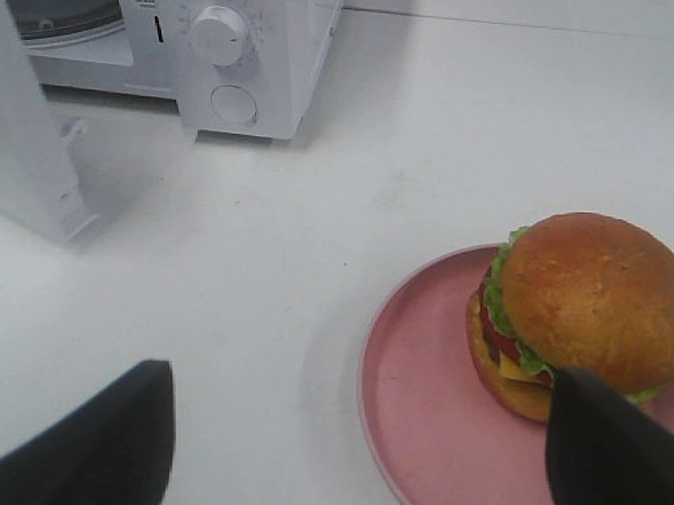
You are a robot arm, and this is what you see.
Q: Give me the in-plane correction for aiming the gripper at the pink plate at x=435, y=448.
A: 4.0 cm right, 16.5 cm down
Q: How far in front of the end effector tip, along its axis, is the pink plate at x=435, y=448?
A: 19.7 cm
Q: How much approach distance remains between the fingertips and the burger at x=582, y=315?
A: 17.4 cm
